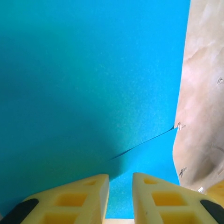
* **the paper at 72,84 to pixel 197,197 straight line (cm):** 5.9
* **farther target (pixel 151,152, the paper at 72,84):** pixel 151,152
* **farther-by pixel 213,177 vs pixel 192,41 (cm):** 13.4
* **farther-by pixel 162,138 vs pixel 84,157 (cm):** 3.6
* **pixel 197,197 camera range (cm):** 6.4
* **distance camera to pixel 52,153 (cm):** 6.8
